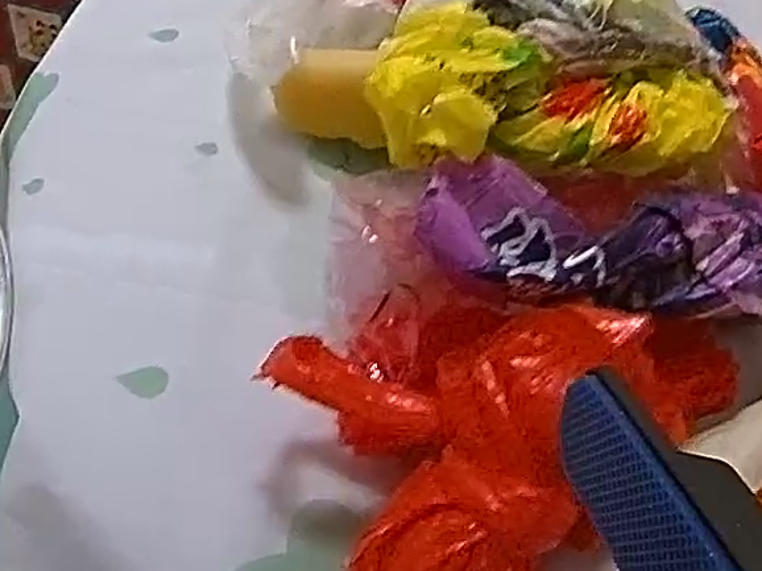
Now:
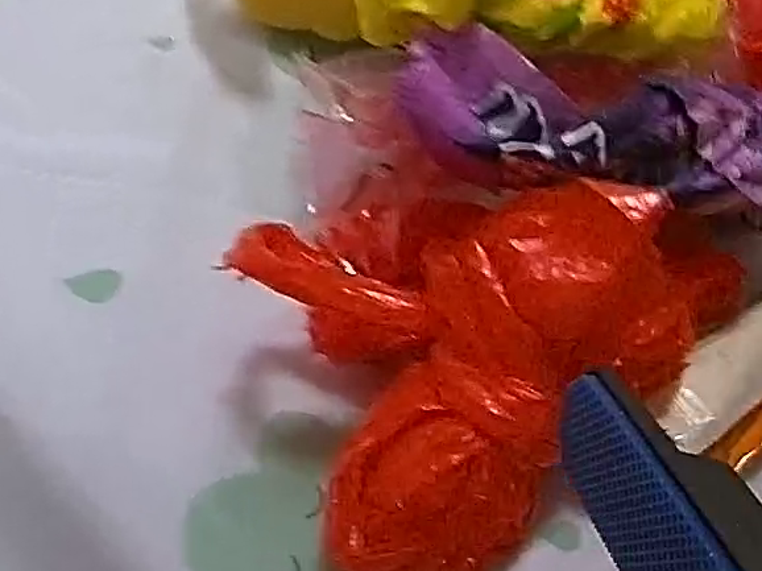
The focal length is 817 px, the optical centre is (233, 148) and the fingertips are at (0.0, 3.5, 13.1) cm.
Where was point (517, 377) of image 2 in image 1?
[515, 477]
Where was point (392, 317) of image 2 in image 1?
[408, 420]
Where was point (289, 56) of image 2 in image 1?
[326, 165]
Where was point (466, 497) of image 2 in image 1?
out of view
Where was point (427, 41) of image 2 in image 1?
[445, 173]
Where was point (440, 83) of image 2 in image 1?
[455, 215]
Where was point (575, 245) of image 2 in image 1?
[566, 364]
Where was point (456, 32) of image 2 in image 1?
[472, 163]
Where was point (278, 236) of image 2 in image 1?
[309, 347]
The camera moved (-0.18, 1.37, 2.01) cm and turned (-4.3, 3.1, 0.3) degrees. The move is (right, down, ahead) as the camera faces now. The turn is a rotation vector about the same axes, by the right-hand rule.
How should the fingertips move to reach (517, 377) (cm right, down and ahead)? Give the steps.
Match in image 1: (515, 477)
Lens distortion: too large to triangulate
Depth by eye ≈ 13.2 cm
Right of the camera ≈ 5.0 cm
Down from the camera ≈ 4.0 cm
Offset = (right, down, depth) - fingertips = (5.0, 4.0, 13.2) - (0.0, 3.5, 13.1) = (5.0, 0.5, 0.1) cm
If I closed now, would that point be between the fingertips? maybe
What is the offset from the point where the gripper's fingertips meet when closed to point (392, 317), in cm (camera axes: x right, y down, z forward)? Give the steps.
Match in image 1: (408, 420)
Lens distortion: too large to triangulate
Depth by eye ≈ 15.3 cm
Right of the camera = (x - centre x) × depth / focal length = (392 - 233) × 15.3 / 817 = 3.0 cm
Down from the camera = (y - centre y) × depth / focal length = (317 - 148) × 15.3 / 817 = 3.2 cm
Offset = (right, down, depth) - fingertips = (3.0, 3.2, 15.3) - (0.0, 3.5, 13.1) = (3.0, -0.3, 2.2) cm
If I closed now, would that point be between the fingertips? no
